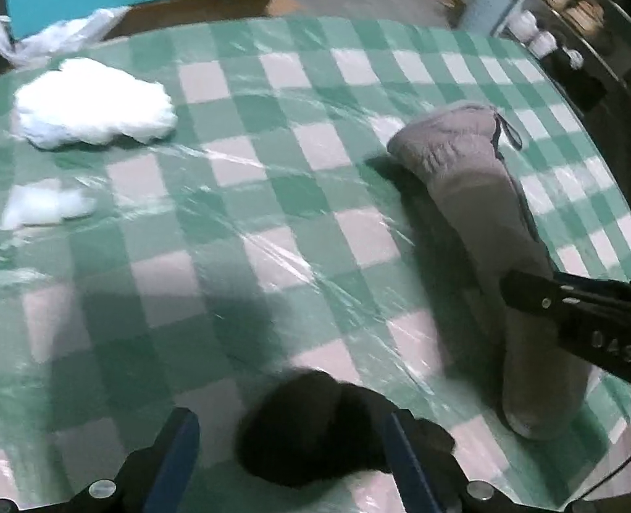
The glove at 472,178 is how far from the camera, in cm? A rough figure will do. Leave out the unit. 20
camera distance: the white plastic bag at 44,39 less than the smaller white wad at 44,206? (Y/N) N
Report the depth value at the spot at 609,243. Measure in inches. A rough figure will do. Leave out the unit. 12
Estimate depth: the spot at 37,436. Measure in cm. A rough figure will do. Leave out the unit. 12
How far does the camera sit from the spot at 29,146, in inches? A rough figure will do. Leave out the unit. 7
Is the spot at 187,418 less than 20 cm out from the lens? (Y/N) Y
